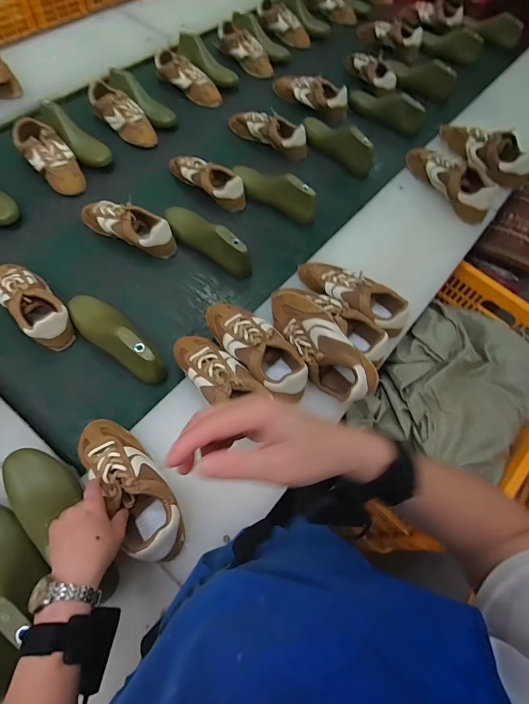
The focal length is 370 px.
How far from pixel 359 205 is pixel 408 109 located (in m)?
0.407

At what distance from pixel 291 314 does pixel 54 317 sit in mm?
414

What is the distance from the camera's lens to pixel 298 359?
0.594 metres

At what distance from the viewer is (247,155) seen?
38.40 inches

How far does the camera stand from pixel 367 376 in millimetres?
575

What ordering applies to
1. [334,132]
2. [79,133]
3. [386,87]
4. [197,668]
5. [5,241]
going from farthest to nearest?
[386,87] → [334,132] → [79,133] → [5,241] → [197,668]

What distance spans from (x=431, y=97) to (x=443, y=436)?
3.389 ft

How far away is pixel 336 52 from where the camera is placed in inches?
50.24

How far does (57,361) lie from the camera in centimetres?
66.1

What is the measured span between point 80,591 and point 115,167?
0.961 m

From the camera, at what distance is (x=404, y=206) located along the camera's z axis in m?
0.910

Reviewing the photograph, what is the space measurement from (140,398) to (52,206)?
1.747 feet

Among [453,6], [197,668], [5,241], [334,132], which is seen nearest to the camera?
[197,668]

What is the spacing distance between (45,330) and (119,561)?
1.322 ft

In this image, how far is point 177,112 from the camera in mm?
1054

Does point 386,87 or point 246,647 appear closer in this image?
point 246,647

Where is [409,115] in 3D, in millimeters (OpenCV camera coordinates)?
(400, -651, 1048)

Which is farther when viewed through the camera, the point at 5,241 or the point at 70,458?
the point at 5,241

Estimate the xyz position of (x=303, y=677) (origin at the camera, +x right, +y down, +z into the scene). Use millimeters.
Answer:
(21, 176, 193)

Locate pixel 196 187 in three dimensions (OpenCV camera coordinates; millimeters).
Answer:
(-166, -395, 894)

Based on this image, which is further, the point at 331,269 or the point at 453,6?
the point at 453,6

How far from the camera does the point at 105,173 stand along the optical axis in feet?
3.085

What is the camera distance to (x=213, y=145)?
3.265ft
